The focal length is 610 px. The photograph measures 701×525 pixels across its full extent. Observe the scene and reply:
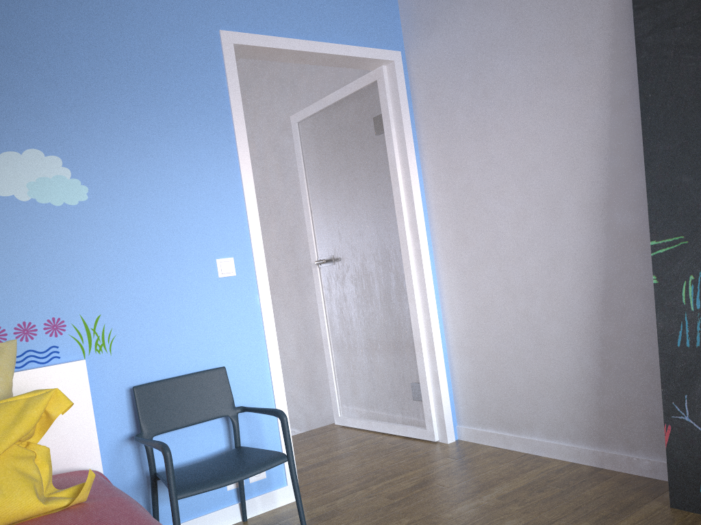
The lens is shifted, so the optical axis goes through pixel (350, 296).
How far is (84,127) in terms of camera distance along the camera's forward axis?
2.34 metres

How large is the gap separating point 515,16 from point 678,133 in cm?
98

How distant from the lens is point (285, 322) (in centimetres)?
482

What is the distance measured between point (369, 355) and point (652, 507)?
185 centimetres

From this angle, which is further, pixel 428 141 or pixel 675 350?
pixel 428 141

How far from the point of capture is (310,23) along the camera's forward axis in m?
2.94

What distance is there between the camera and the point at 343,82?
376 cm

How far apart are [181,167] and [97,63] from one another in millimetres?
497

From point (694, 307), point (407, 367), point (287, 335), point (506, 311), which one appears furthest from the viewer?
point (287, 335)

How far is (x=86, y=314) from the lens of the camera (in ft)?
7.56

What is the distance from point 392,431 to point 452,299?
2.99 feet

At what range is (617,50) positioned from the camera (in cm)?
231

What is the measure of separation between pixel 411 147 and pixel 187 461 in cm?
193

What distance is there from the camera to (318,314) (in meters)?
4.39

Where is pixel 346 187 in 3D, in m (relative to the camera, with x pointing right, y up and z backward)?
(-0.02, 0.65, -3.65)

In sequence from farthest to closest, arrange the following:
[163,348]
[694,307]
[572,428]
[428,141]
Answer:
[428,141] → [572,428] → [163,348] → [694,307]

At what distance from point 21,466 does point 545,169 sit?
2.25 m

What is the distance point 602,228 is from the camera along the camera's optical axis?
2.46m

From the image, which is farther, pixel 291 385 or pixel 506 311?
pixel 291 385

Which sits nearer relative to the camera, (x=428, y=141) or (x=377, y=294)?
(x=428, y=141)

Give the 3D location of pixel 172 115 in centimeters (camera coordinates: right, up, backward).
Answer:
(-75, 76, -253)

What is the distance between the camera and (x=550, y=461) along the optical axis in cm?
278

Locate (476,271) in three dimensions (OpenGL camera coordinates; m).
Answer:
(0.64, 0.12, -3.06)
